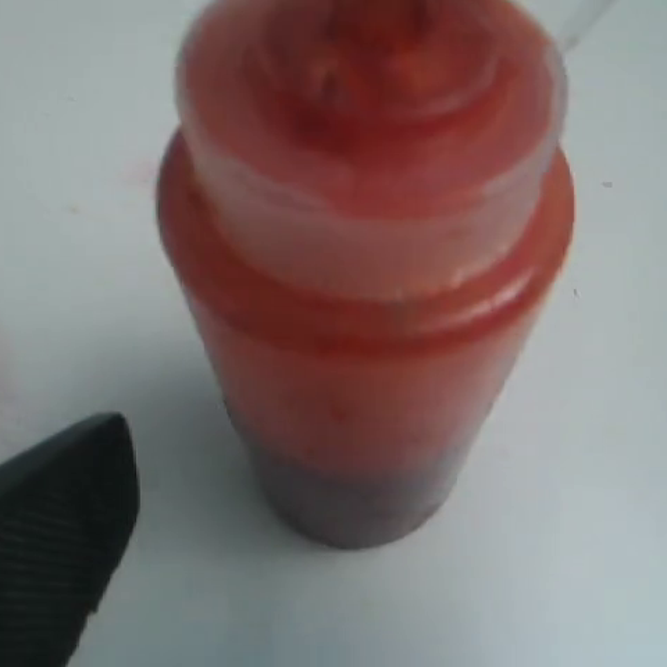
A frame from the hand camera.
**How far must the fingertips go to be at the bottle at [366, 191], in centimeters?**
5.8

